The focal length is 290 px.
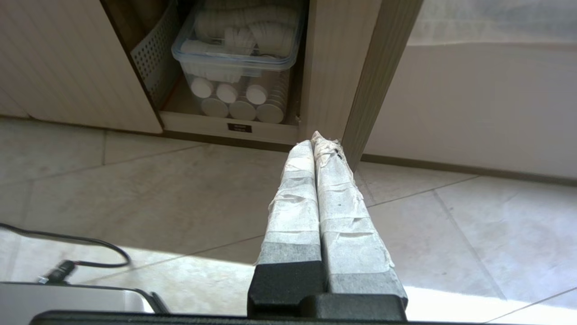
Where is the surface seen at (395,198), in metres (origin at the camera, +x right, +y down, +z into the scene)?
(0.307, 0.099, 0.835)

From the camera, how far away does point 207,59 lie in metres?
0.683

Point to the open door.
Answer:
(361,90)

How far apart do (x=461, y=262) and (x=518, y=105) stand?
40.1 centimetres

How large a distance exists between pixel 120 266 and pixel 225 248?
0.253 meters

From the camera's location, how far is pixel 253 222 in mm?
774

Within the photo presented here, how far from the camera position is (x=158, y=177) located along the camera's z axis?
0.846 meters

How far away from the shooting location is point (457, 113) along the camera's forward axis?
69.2 cm

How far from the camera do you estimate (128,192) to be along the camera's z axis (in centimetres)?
81.5

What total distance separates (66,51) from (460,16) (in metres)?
0.843

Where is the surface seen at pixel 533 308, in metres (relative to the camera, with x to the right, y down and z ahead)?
(0.572, 0.338, 0.666)

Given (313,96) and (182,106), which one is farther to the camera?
(182,106)

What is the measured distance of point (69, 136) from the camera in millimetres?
921

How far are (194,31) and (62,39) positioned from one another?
0.985 feet

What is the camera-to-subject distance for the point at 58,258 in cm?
70.2

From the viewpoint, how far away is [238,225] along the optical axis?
0.767 m

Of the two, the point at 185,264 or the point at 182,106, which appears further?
the point at 182,106

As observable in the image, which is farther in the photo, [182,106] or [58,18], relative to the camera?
[182,106]
